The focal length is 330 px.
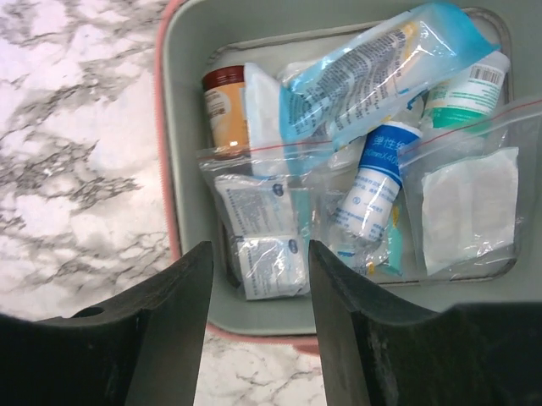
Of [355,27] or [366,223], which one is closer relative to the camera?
[366,223]

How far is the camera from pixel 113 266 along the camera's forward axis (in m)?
0.307

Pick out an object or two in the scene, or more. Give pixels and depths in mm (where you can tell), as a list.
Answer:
- white tube (377,182): 218 mm
- blue pouch (380,68): 218 mm
- brown bottle (225,109): 235 mm
- clear zip bag (470,203)

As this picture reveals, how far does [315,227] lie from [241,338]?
3.54 inches

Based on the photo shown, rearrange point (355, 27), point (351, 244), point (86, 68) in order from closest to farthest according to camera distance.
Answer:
point (351, 244)
point (355, 27)
point (86, 68)

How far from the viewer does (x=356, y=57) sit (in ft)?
0.727

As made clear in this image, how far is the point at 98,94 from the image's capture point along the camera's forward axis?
0.973 feet

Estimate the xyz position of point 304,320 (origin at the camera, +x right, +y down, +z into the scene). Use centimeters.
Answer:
(2.1, 7.6, 21.9)

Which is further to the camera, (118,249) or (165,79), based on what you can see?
(118,249)

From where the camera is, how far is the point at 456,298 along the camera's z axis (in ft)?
0.796

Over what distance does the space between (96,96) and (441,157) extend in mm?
289

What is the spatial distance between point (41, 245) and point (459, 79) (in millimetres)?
376

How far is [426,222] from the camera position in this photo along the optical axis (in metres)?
0.228

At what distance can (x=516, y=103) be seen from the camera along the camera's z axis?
0.662 ft

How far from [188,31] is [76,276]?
24.3cm

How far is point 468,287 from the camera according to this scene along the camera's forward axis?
256 mm

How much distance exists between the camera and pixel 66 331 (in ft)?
0.149

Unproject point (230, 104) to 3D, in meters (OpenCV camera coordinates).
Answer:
(-0.030, -0.071, 0.233)
